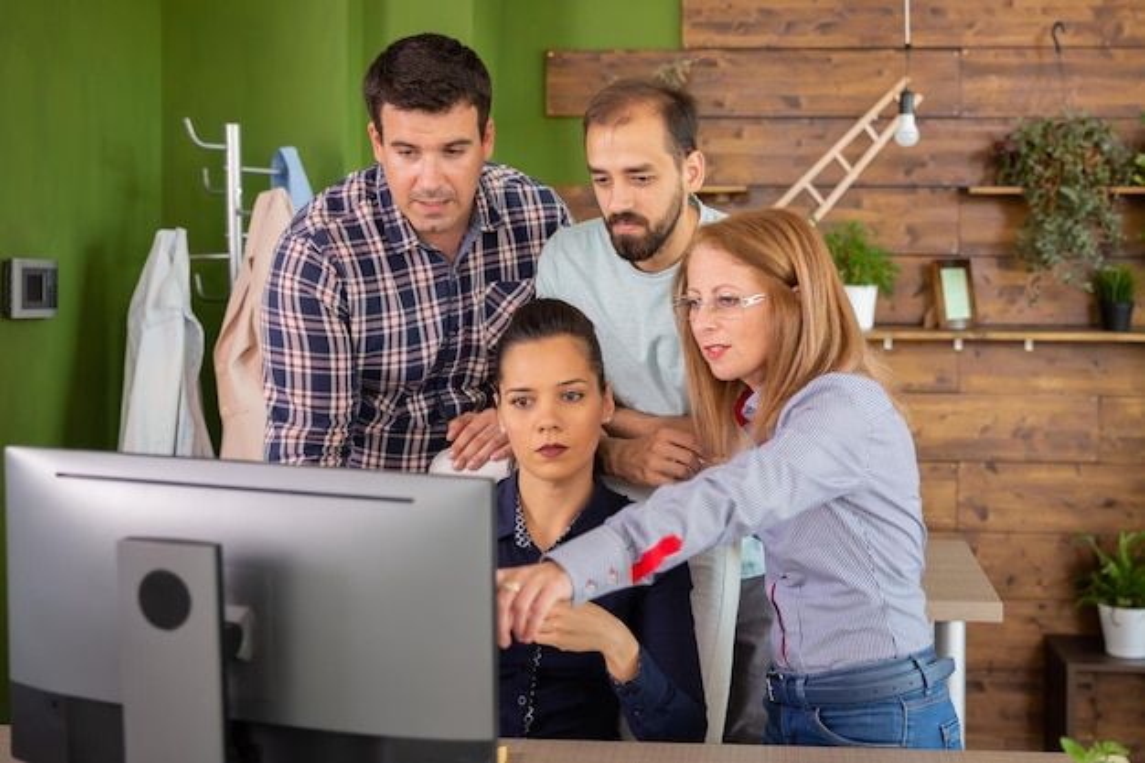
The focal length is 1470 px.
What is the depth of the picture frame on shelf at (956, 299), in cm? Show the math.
Endpoints: (951, 260), (957, 330)
Real span ≈ 23.6 cm
Apparent span = √((957 - 951)² + (330 - 260)²) = 70 px
Distance from the camera = focal length · real span / apparent span = 1470 · 23.6 / 70 = 495.6 cm
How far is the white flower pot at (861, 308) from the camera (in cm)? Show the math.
Endpoints: (863, 285), (863, 331)
Real span ≈ 15.2 cm
Apparent span = 331 - 285 = 46 px
Distance from the camera = focal length · real span / apparent span = 1470 · 15.2 / 46 = 485.7 cm
